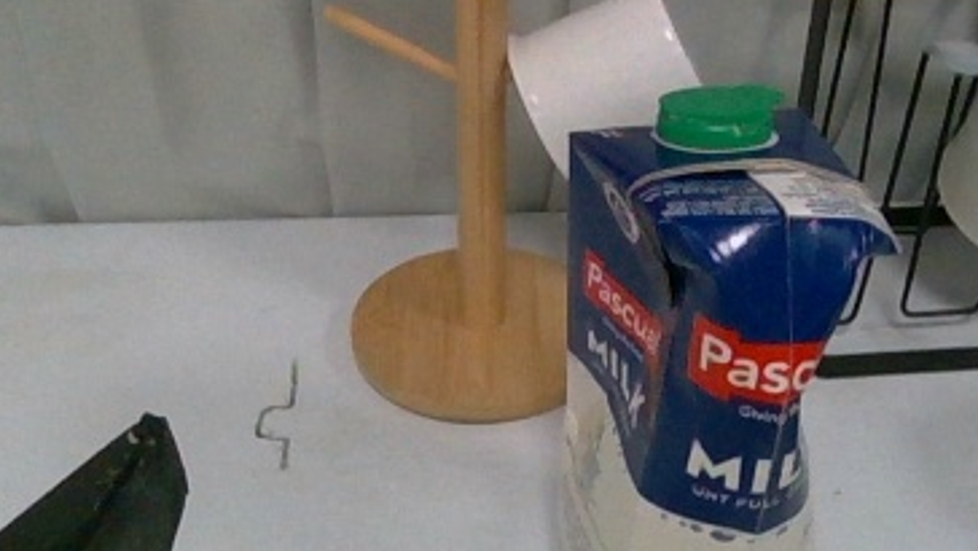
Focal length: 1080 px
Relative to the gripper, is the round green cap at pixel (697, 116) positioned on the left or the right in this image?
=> Right.
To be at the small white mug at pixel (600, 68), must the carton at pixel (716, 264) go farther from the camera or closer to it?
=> Farther.
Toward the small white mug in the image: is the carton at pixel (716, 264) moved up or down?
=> Up.
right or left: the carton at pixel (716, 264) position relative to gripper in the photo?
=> Right.
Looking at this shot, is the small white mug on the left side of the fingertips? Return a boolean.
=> False
